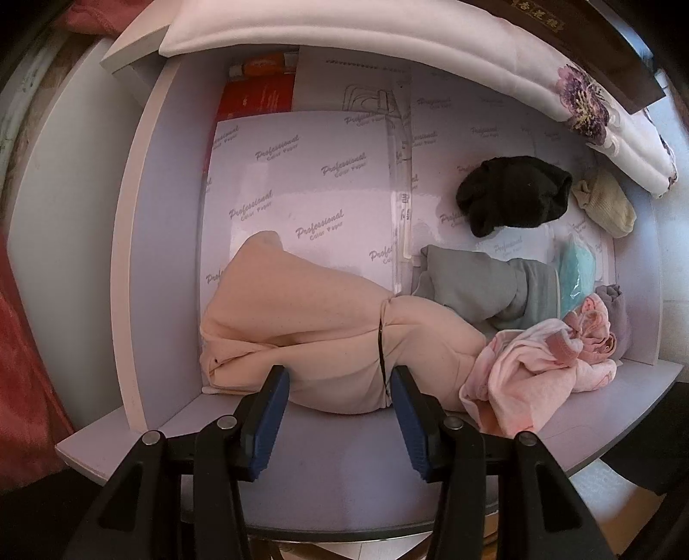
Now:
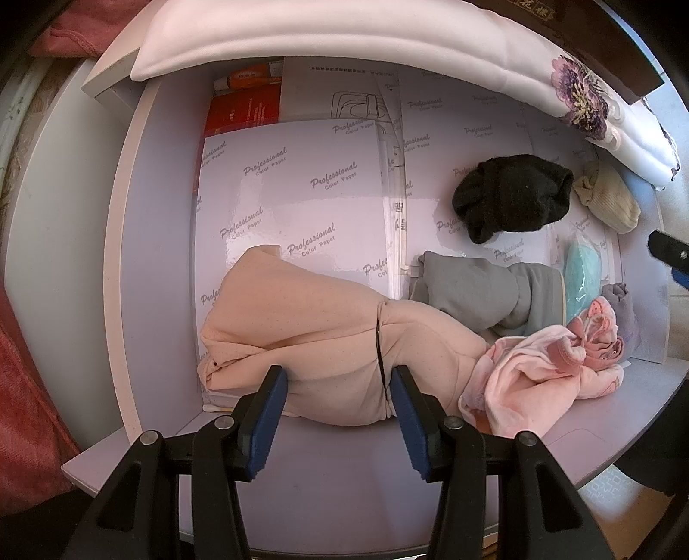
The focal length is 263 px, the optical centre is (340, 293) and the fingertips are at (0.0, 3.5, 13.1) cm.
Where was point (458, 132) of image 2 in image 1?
[465, 132]
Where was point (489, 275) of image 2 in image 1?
[490, 268]
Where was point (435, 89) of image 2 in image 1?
[445, 89]
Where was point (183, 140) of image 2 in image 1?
[196, 122]
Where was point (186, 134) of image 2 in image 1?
[199, 117]
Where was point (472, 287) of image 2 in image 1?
[474, 279]
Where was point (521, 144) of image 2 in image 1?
[524, 147]
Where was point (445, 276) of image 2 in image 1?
[447, 267]
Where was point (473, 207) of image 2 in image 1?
[478, 200]
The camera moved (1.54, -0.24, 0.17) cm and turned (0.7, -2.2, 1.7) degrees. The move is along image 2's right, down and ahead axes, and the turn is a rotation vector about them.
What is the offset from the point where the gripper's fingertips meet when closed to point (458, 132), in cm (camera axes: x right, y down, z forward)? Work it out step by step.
Match in image 1: (465, 132)
Lens distortion: too large to triangulate
Depth: about 15.6 cm
Right of the camera: about 8.9 cm
Down from the camera: about -12.1 cm
From the fingertips = (right, down, depth) - fingertips = (8.9, -12.1, 15.6) - (0.0, 3.5, 13.1) = (8.9, -15.6, 2.5) cm
Is that point where the fingertips would close? no
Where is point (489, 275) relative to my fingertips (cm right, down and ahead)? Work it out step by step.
Match in image 1: (490, 268)
Lens distortion: too large to triangulate
Depth: about 13.9 cm
Right of the camera: about 9.0 cm
Down from the camera: about -1.1 cm
From the fingertips = (right, down, depth) - fingertips = (9.0, -1.1, 13.9) - (0.0, 3.5, 13.1) = (9.0, -4.6, 0.8) cm
Is that point where the fingertips would close? no
